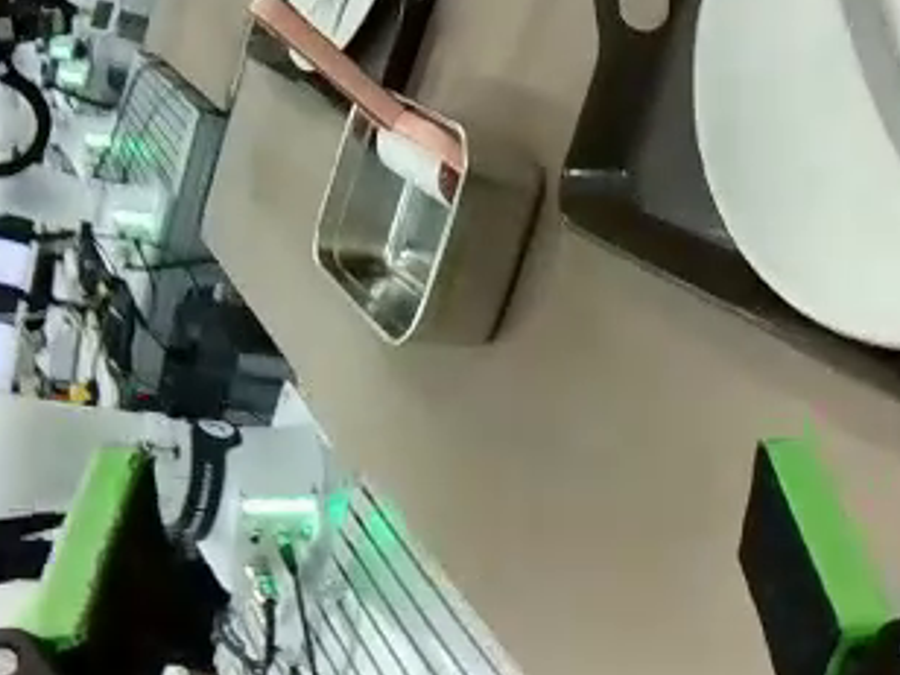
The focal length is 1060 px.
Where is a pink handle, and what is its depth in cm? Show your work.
Pixel: (279, 18)
Endpoints: (253, 0), (463, 167)
Apparent size = sqrt((463 - 253)^2 + (167 - 0)^2) = 268 px
Actual size: about 14.6 cm
Depth = focal length * actual size / apparent size = 1060 * 14.6 / 268 = 57.7 cm
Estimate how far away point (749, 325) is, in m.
0.425
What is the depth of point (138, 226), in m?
2.041
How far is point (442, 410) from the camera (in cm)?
62.4
